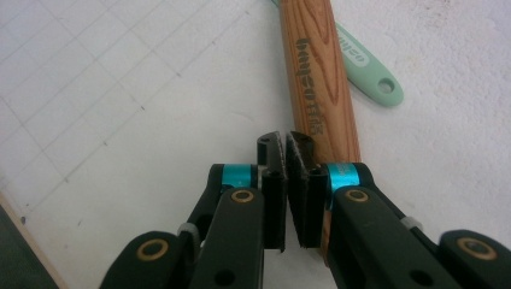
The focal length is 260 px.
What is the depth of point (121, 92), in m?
0.129
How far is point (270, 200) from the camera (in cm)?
7.6
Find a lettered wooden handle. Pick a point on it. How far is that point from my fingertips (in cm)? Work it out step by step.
Where the fingertips would meet: pixel (276, 159), depth ≈ 11.2 cm
Lettered wooden handle: pixel (316, 74), depth ≈ 10.1 cm
Forward = object depth - fingertip depth = 10.1 - 11.2 = -1.1 cm
Right of the fingertips ≈ 1.5 cm
Down from the fingertips ≈ -3.4 cm
Straight-line distance = √(forward² + right² + down²) = √((-1.1)² + 1.5² + (-3.4)²) = 3.9 cm
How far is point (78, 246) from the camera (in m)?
0.112
